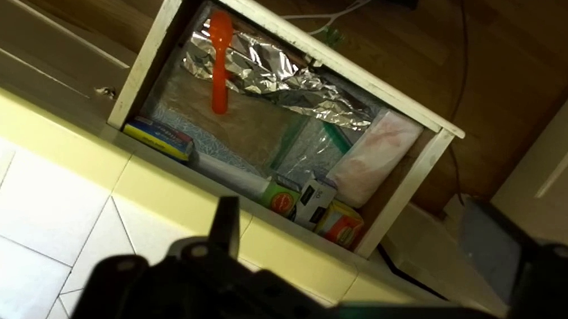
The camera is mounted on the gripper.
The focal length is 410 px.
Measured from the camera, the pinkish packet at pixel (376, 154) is 25.5 in away.
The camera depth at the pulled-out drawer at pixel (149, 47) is 21.0 in.
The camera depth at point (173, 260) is 4.5 in.
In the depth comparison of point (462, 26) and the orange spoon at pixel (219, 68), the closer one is the orange spoon at pixel (219, 68).
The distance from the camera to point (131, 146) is 19.5 in.
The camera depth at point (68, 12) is 47.2 in.
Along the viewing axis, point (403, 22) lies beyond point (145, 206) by 32.0 in.
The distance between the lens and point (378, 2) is 49.2 in.
